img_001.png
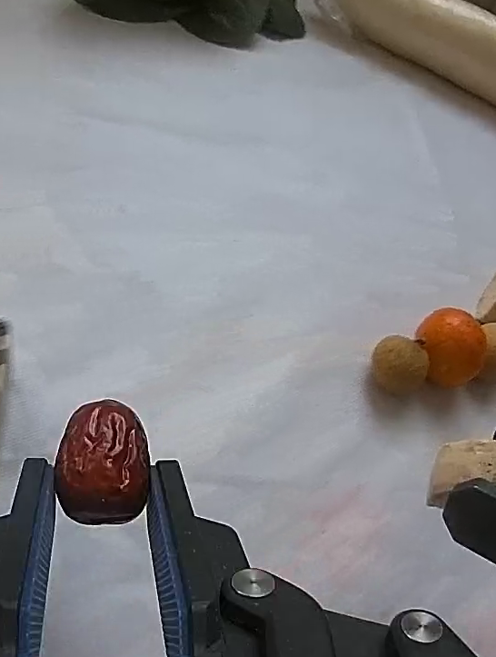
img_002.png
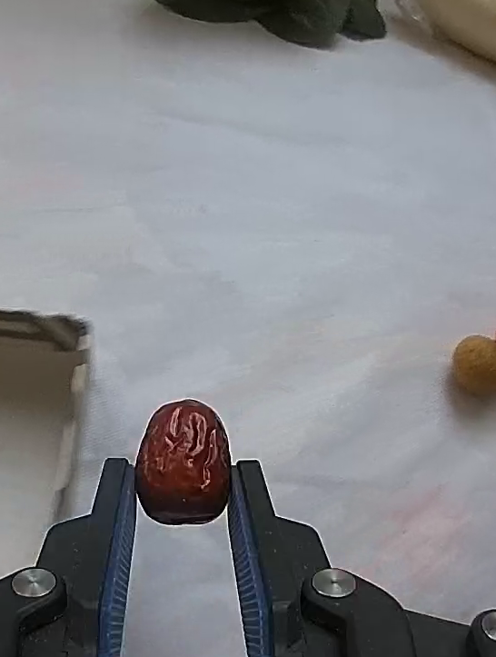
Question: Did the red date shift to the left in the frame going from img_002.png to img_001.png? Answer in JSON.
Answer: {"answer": "yes"}

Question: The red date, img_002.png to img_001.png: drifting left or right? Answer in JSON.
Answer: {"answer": "left"}

